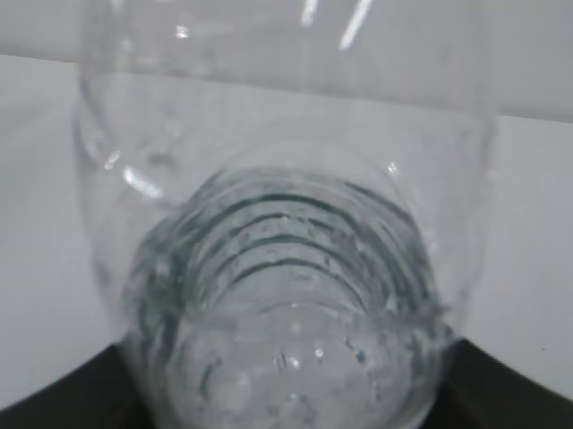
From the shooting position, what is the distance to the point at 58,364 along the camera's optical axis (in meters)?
0.188

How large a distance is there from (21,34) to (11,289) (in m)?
0.393

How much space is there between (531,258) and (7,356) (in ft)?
0.831

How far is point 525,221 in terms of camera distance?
253 millimetres

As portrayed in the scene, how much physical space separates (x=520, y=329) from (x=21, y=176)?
31.2 centimetres

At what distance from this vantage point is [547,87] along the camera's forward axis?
383 millimetres

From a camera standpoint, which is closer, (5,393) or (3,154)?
(5,393)

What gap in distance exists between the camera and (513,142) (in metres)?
0.324

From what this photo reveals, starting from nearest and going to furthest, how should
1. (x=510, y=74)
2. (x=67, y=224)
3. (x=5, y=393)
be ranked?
1. (x=5, y=393)
2. (x=67, y=224)
3. (x=510, y=74)

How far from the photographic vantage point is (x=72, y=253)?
0.242 m

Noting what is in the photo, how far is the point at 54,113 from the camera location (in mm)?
378

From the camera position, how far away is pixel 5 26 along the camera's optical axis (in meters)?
0.496

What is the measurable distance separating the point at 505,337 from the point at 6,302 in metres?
0.232

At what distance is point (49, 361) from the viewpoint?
0.621 ft

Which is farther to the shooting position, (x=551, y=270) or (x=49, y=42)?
(x=49, y=42)

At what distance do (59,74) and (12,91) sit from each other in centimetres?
4.8

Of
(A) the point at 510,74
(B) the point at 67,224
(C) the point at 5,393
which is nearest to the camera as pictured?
(C) the point at 5,393

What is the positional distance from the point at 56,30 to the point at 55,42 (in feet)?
0.049

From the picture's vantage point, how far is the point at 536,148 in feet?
1.038

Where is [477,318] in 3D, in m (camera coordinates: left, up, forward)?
(-0.086, -0.055, 0.201)

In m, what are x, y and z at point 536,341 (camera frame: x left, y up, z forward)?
(-0.107, -0.062, 0.190)

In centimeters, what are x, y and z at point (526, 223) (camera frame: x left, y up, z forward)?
(-13.5, -1.4, 25.2)

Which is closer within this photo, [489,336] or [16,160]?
[489,336]
